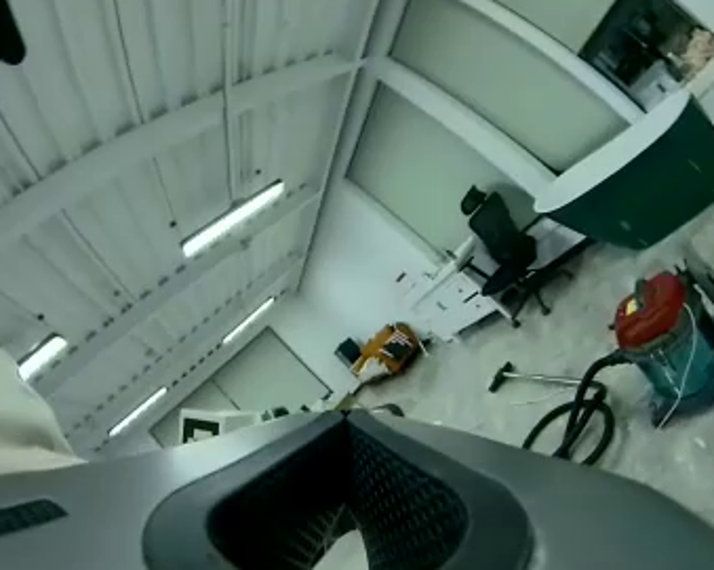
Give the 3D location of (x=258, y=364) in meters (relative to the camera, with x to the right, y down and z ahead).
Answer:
(-1.971, 1.625, 6.142)

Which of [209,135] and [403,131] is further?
[403,131]

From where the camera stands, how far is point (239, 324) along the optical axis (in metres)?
5.32

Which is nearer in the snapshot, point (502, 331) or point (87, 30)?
point (87, 30)

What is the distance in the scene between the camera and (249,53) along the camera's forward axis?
1.89 m

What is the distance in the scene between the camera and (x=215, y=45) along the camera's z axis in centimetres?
161.6

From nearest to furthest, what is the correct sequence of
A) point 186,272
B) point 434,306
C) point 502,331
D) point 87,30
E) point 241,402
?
point 87,30 < point 502,331 < point 186,272 < point 434,306 < point 241,402

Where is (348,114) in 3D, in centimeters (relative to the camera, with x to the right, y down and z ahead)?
(-8.5, -196.1, 335.4)

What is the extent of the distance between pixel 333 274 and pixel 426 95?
3719 millimetres

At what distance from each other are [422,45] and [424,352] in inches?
157.31

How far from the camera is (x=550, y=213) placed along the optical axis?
1.92 m

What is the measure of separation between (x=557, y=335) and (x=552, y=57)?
6.529 ft

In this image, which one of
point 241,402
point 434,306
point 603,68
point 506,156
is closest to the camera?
point 603,68

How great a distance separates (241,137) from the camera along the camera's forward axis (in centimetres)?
250.4

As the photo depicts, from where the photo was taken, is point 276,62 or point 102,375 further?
point 102,375

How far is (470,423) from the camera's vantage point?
2.12 meters

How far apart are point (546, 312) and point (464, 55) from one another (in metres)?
2.26

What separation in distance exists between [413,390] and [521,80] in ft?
11.36

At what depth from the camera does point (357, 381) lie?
20.167 ft

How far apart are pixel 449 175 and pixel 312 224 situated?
8.169 feet

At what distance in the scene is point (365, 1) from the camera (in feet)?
6.88

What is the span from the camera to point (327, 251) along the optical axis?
5494 millimetres

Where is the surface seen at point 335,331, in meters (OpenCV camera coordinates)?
(-0.427, 0.953, 6.468)
